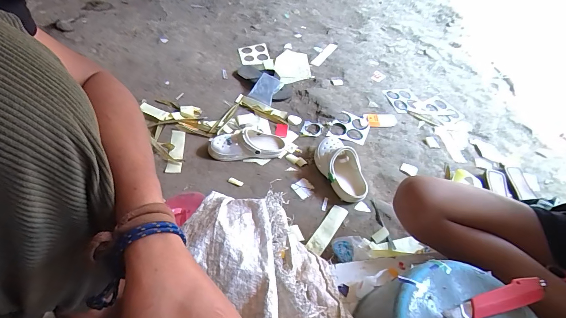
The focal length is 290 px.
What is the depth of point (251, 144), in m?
0.912
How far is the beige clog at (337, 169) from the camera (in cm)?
87.7
